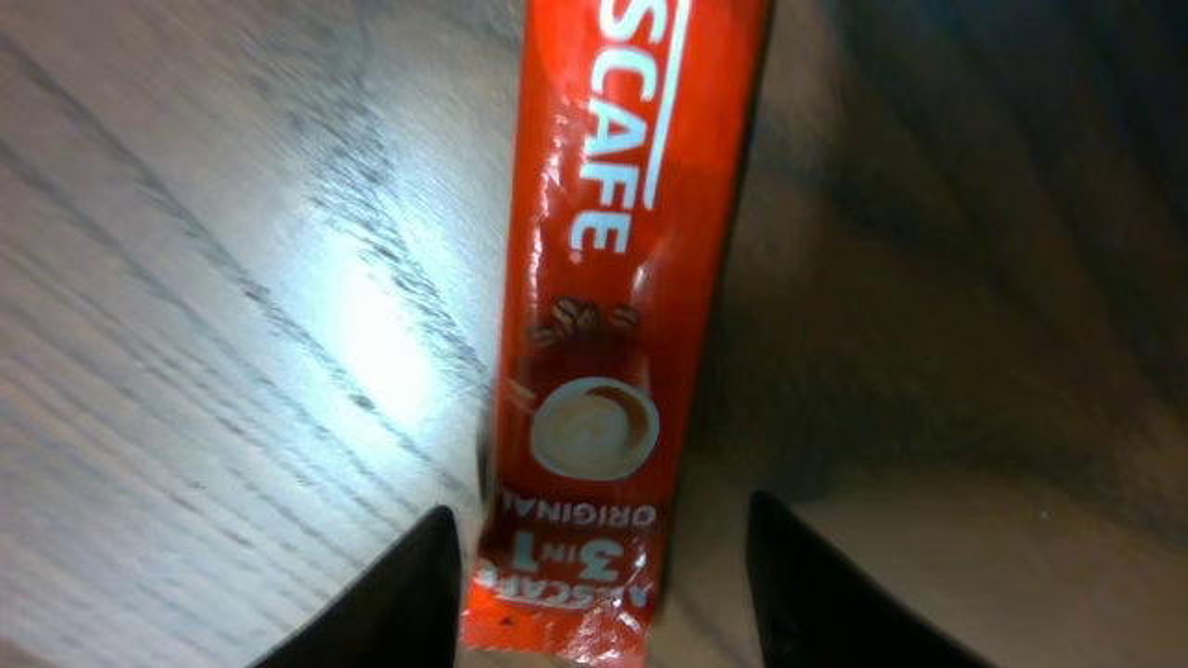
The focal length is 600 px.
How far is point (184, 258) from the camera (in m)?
0.094
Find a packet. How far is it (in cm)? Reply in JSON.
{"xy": [637, 80], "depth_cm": 7.3}
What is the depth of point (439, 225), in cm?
9.1
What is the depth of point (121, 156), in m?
0.089
